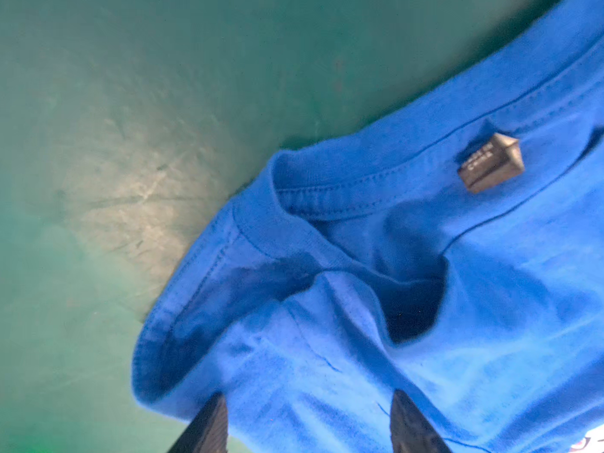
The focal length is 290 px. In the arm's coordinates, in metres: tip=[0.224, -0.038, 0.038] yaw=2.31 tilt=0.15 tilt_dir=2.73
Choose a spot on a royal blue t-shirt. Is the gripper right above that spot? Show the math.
Royal blue t-shirt: pixel (529, 302)
Spot straight below the gripper: (302, 344)
Offset right in the image ≈ 0.093 m
Offset up in the image ≈ 0.009 m
Image right, in the arm's axes = (cos(yaw), sin(yaw)) = (cos(2.31), sin(2.31)) = (-0.674, 0.739)
Image up, in the arm's axes = (-sin(yaw), cos(yaw)) = (-0.739, -0.674)
Move = offset right · image right + offset up · image up = 0.093 · (-0.674, 0.739) + 0.009 · (-0.739, -0.674) = (-0.069, 0.063) m
New position = tip + move = (0.224, -0.038) + (-0.069, 0.063) = (0.155, 0.025) m
Distance to move = √((-0.069)² + 0.063²) = 0.093 m
Lined up (within 0.02 m)? 0.093 ≥ 0.02, so no
